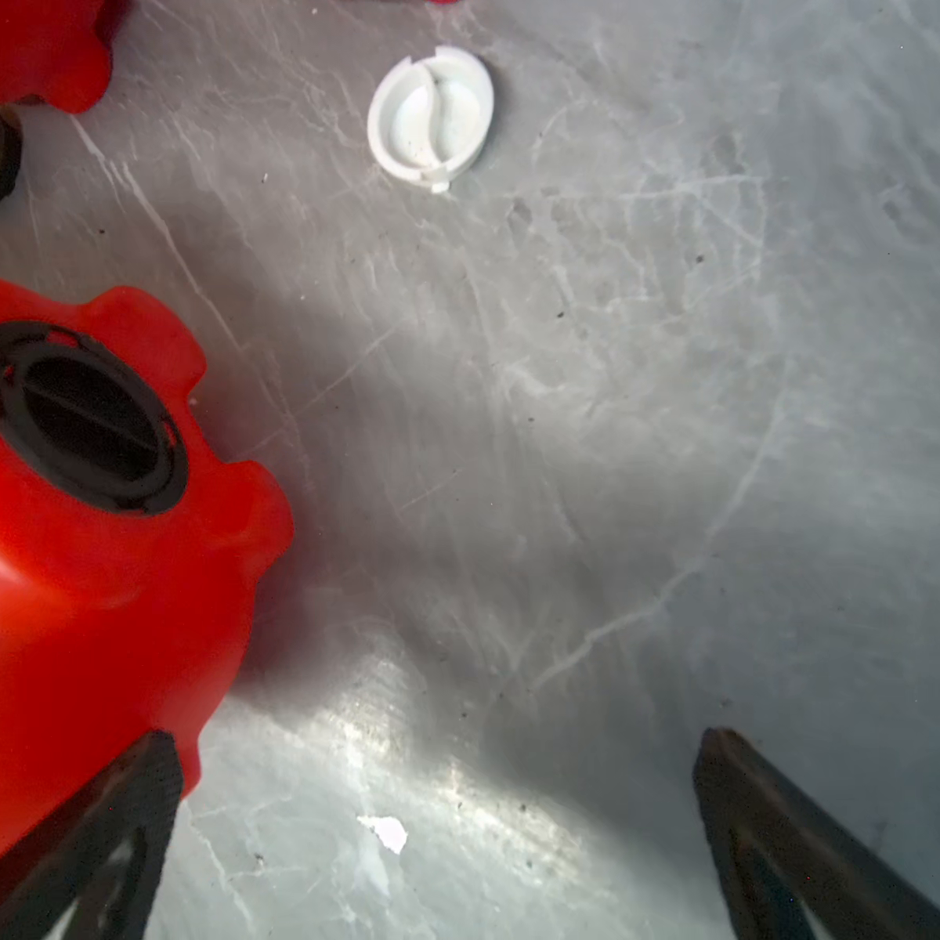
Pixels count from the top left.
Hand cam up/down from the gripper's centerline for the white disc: up
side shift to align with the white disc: left by 0.1 inches
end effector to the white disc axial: 4.3 inches
